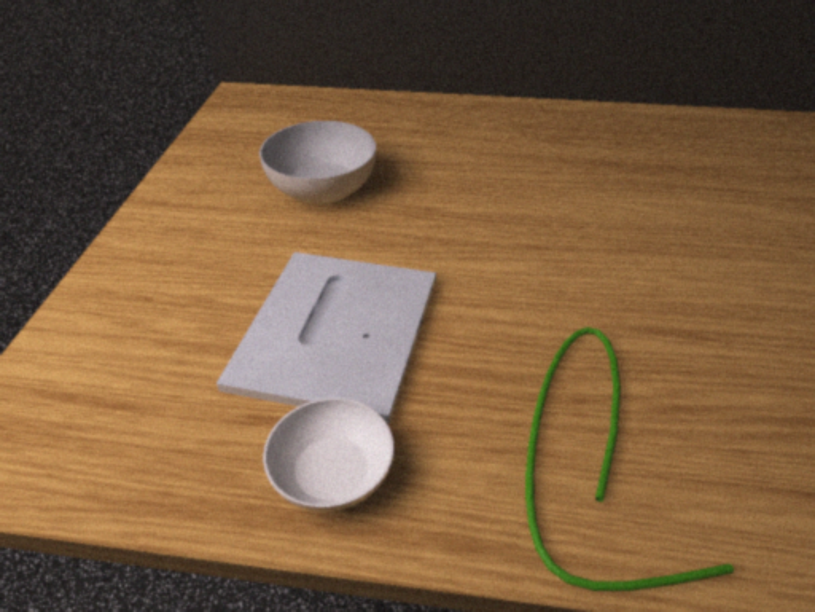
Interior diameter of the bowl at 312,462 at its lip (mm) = 97
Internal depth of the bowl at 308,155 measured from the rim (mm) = 49
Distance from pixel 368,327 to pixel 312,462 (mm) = 153
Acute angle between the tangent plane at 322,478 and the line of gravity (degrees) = 90
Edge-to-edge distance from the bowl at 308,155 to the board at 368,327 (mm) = 87
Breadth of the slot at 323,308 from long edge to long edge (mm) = 22
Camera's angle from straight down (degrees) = 47
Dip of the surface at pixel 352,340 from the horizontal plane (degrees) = 0
